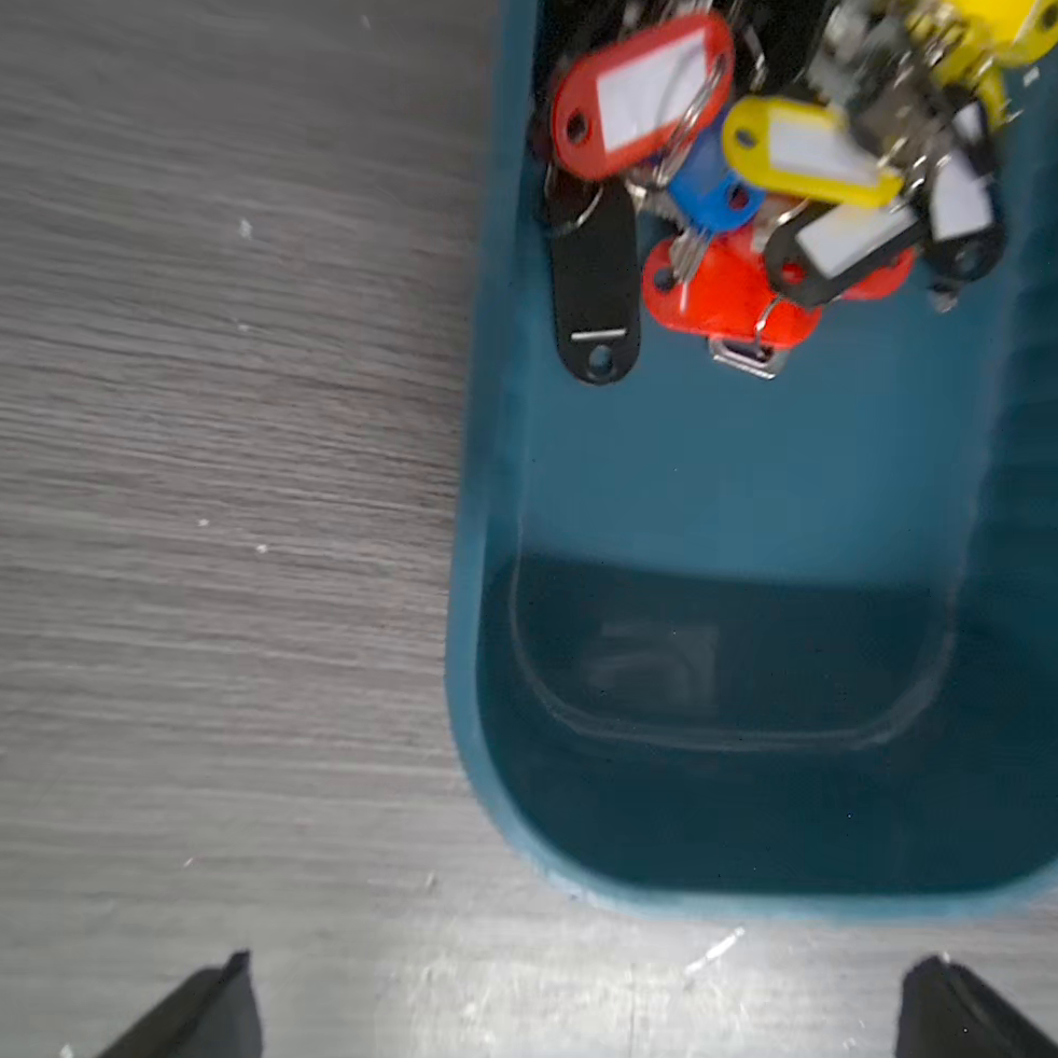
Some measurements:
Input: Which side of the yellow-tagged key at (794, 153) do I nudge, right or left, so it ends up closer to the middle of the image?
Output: right
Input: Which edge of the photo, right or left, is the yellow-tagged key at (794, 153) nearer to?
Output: right
